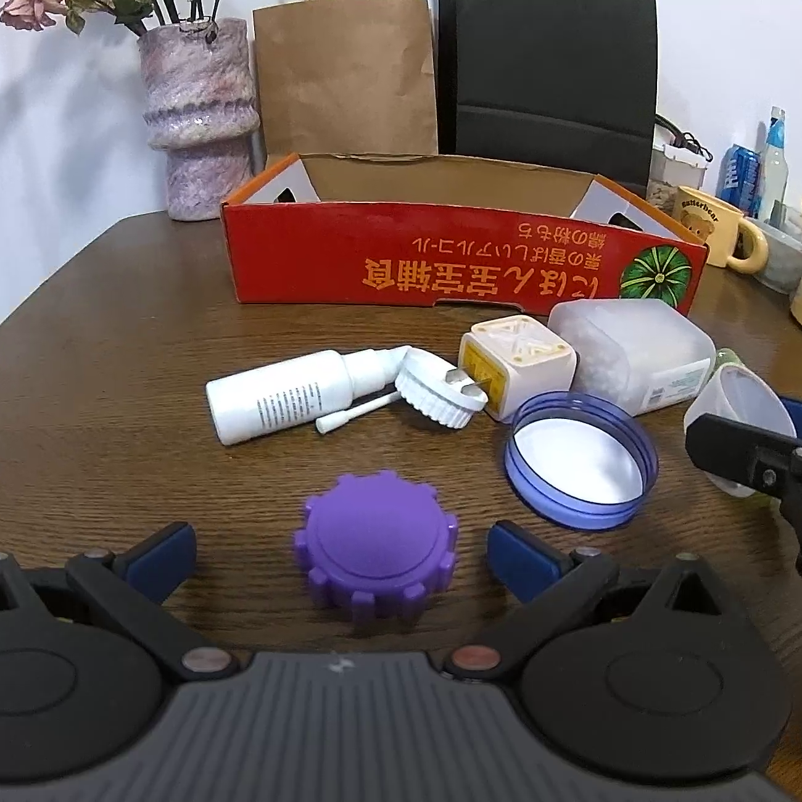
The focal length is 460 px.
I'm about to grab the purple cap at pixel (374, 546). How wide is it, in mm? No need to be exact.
About 52 mm.
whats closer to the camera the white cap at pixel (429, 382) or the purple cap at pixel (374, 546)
The purple cap.
